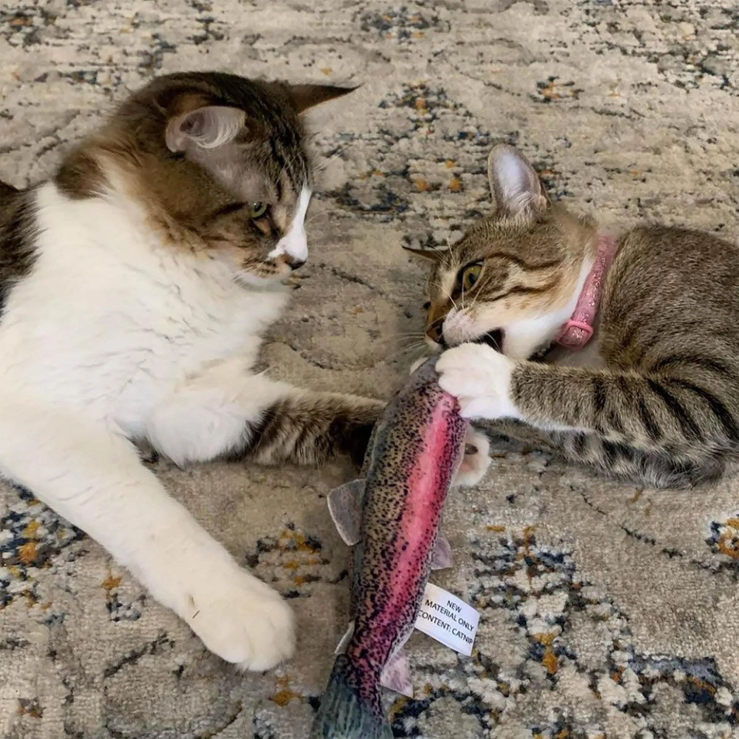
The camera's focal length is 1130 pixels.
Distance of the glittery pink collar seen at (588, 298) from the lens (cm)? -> 73.5
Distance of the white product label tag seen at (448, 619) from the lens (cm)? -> 61.5
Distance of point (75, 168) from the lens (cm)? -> 70.0
